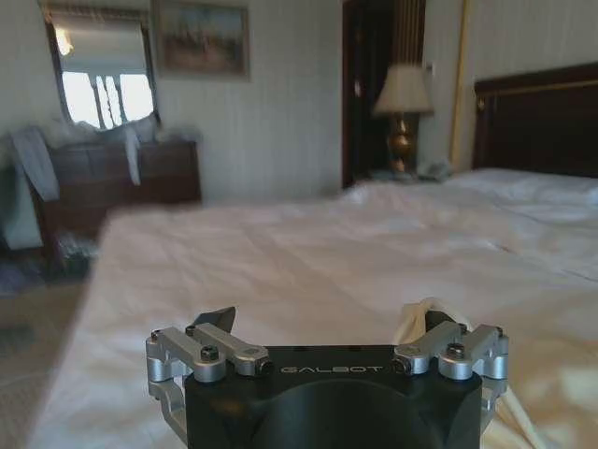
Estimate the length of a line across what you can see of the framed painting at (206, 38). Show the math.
Actual span ≈ 79.0 cm
Opposite edges: (156, 36), (248, 40)
Span in pixels = √((248 − 156)² + (40 − 36)²) = 92 px
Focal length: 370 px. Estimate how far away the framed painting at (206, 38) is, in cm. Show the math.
Depth = focal length × actual span / span in pixels = 370 × 79.0 / 92 = 317.7 cm
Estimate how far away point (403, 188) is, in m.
1.667
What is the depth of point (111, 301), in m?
0.760
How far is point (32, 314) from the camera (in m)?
2.042
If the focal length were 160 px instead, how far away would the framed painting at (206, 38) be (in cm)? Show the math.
Depth = focal length × actual span / span in pixels = 160 × 79.0 / 92 = 137.4 cm
